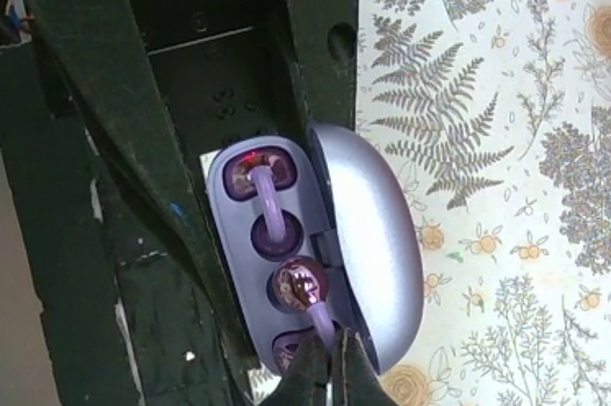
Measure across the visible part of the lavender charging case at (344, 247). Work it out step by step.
Physical size ~ 4.8 cm
Endpoints: (233, 278), (413, 229)
Size in the image = sqrt((413 - 233)**2 + (278 - 229)**2) = 187 px
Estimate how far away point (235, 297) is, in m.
0.171
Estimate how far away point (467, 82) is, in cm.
49.1
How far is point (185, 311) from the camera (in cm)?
46.5
